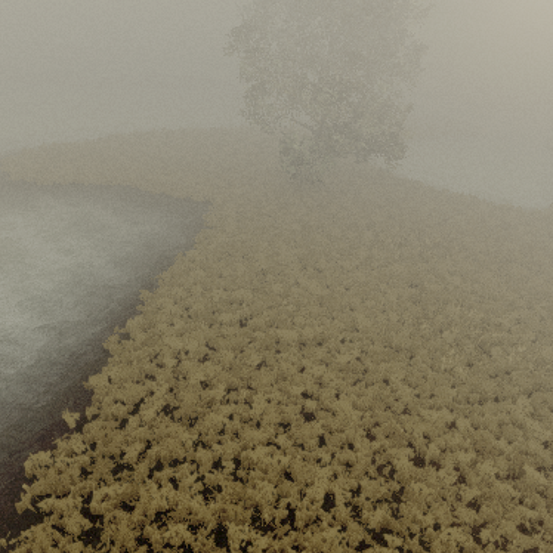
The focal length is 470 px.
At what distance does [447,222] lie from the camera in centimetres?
3165

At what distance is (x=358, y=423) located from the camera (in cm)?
1414

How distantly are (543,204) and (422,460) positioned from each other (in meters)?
33.2

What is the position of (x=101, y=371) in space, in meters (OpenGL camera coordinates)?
(-5.80, -3.15, -15.39)

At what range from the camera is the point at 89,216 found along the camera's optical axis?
27.5 m

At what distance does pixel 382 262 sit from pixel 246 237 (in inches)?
291

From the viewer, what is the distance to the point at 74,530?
1013 cm

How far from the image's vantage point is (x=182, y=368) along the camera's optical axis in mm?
15640

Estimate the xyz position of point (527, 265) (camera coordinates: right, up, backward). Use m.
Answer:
(13.59, 0.60, -26.34)

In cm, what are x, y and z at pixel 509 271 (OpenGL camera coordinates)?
(1232, 28, -2566)

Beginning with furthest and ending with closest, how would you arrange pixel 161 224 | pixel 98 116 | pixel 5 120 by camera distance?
1. pixel 98 116
2. pixel 5 120
3. pixel 161 224

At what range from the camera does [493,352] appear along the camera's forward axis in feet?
60.2

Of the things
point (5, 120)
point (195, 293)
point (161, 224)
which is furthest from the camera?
point (5, 120)

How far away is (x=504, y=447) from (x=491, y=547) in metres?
3.50

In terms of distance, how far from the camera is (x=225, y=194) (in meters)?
32.6

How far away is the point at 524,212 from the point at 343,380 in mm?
26134

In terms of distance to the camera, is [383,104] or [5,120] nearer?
[383,104]

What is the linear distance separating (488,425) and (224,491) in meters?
8.55

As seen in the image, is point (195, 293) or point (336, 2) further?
point (336, 2)

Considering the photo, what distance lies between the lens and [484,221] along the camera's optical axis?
32.3 meters

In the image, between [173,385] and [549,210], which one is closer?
[173,385]
